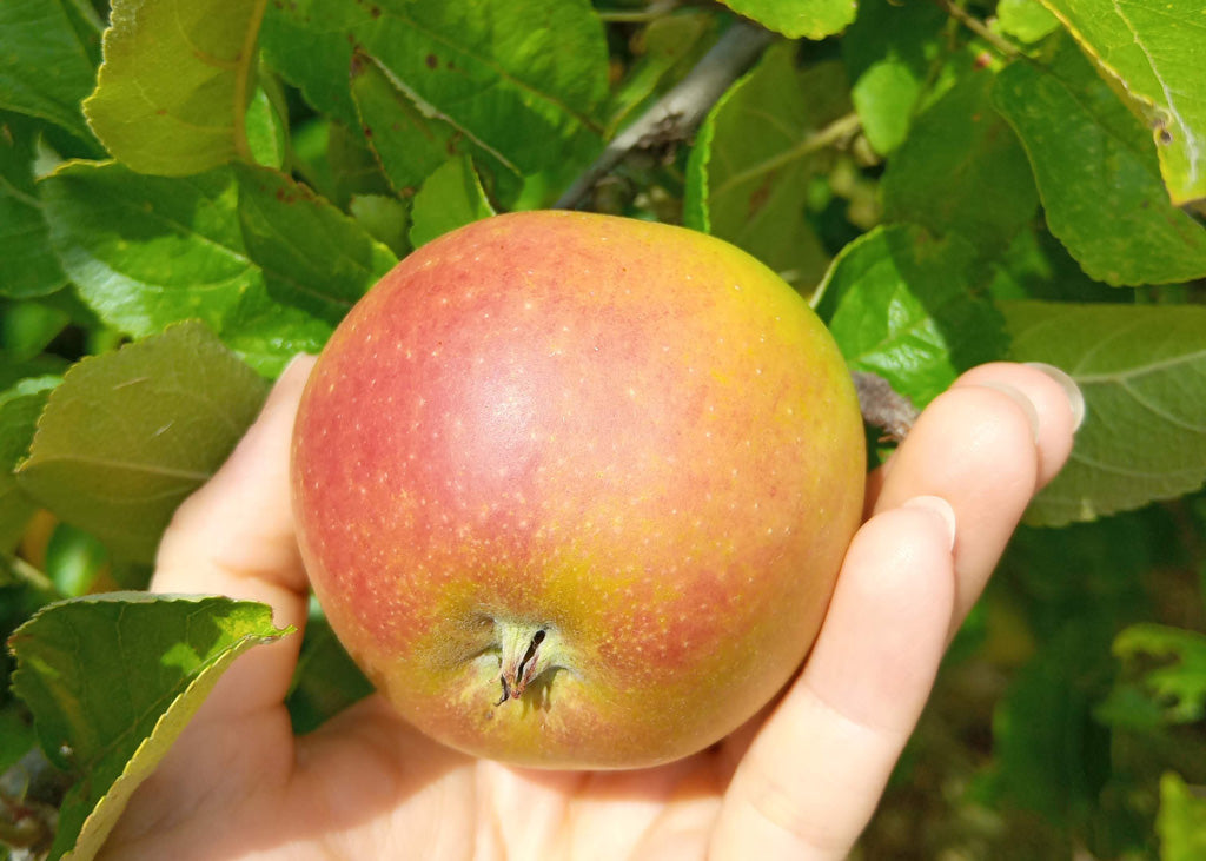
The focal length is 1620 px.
Prompt: Estimate the apple at (x=575, y=487)'s real width, not how big it looks in the image.
Response: Approximately 79mm.

Prompt: Work out which of the apple calyx at (x=522, y=657) and the tree branch at (x=680, y=103) is closer to the camera.
Response: I'd say the apple calyx.

Prompt: How far is the green leaf at (x=170, y=259) from me, looking through this camera?
Response: That's 270mm.

Prompt: Depth to the apple at (x=575, y=487), please.
Response: Somewhere near 214mm.

